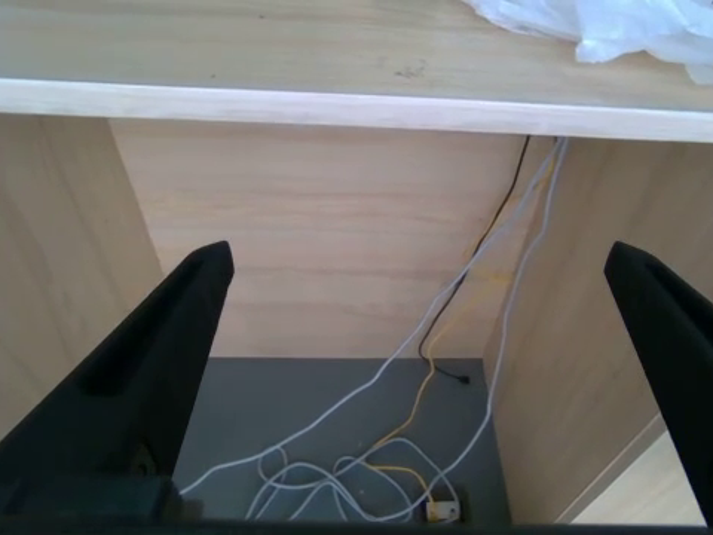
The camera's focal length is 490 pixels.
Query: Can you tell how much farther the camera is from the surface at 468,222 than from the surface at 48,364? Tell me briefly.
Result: by 0.263 m
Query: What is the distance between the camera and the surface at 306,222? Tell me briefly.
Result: Looks like 0.965 m.
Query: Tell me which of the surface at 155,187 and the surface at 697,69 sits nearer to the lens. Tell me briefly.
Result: Closer: the surface at 697,69
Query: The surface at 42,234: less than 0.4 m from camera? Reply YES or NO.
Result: NO
